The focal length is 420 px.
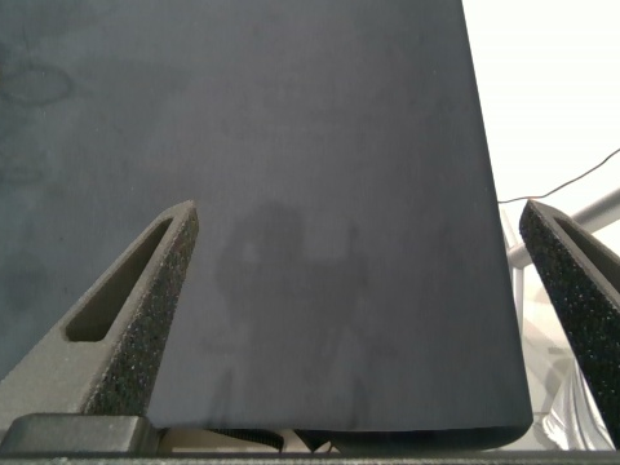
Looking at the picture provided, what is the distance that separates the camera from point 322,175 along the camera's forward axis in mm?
421

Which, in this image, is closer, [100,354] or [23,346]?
[100,354]

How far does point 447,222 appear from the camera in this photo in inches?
16.57

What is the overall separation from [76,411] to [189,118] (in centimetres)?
39.3

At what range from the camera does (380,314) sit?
375 mm

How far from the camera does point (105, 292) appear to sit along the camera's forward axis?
90 mm

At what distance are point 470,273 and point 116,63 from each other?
0.41 m

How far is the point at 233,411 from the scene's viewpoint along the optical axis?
32.9 cm

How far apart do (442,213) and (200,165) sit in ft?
0.80

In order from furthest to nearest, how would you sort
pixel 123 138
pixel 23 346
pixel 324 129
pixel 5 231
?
pixel 324 129 → pixel 123 138 → pixel 5 231 → pixel 23 346

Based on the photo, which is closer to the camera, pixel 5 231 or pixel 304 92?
pixel 5 231

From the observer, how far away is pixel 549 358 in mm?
1176

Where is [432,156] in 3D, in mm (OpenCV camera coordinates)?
(132, -81, 449)

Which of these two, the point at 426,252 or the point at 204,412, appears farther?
the point at 426,252

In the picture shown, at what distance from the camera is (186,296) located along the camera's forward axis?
1.172 feet

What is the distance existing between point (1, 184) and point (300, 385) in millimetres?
311

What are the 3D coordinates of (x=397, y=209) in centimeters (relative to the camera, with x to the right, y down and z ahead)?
(8.8, -2.3, 41.9)

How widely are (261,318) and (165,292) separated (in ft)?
0.87

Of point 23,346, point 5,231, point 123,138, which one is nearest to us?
point 23,346

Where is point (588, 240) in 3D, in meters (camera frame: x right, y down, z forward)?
(0.069, 0.002, 0.102)

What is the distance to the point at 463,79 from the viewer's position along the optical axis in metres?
0.50

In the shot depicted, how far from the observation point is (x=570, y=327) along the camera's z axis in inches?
3.90

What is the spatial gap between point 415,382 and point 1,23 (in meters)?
0.53
